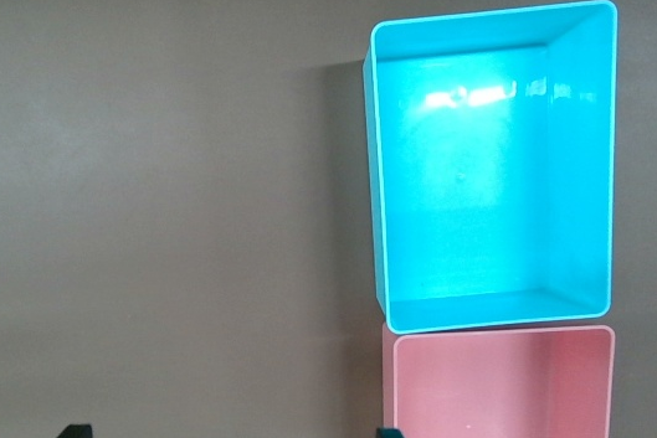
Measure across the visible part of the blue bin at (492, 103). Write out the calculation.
Physical size: about 32.3 cm
Edge pixels: (488, 11), (507, 323)
Size in pixels = sqrt((507 - 488)^2 + (323 - 11)^2) = 313 px
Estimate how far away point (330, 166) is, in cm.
59.0
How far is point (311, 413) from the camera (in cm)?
64.1
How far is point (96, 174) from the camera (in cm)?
59.5
